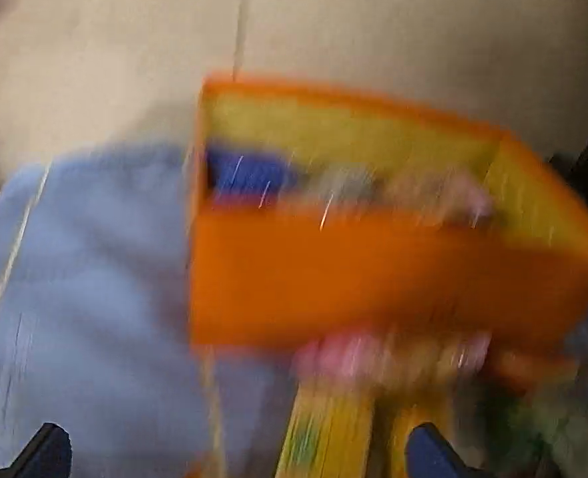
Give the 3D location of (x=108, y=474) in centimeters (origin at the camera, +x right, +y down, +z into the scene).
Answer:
(-9.8, 12.5, 17.7)

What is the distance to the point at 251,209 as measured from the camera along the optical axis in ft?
0.62

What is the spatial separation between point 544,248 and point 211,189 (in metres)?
0.24

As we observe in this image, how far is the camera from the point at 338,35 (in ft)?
1.29

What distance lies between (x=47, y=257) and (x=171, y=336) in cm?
13.7

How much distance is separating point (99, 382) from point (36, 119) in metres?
0.32

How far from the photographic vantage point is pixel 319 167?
423 millimetres

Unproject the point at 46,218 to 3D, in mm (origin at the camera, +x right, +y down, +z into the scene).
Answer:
(-226, -27, 332)

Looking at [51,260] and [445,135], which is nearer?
[51,260]

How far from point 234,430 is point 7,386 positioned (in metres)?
0.15

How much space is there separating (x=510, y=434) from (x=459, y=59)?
15.59 inches

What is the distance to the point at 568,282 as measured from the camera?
25.7 centimetres

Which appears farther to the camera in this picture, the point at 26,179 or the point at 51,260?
the point at 26,179

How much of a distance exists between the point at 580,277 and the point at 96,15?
1.561 ft

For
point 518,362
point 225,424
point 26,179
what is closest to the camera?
point 225,424

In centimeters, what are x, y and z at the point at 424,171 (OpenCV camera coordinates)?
(14.7, -7.9, 44.4)

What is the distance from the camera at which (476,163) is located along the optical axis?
0.45m

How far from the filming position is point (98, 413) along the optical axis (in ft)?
0.67

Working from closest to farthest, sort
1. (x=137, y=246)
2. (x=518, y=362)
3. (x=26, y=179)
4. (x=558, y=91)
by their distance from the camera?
(x=518, y=362) < (x=137, y=246) < (x=26, y=179) < (x=558, y=91)

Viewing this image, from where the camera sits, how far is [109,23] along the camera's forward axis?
338 millimetres

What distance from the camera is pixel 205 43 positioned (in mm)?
376

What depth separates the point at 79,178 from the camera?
385mm

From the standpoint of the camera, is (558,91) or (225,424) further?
(558,91)
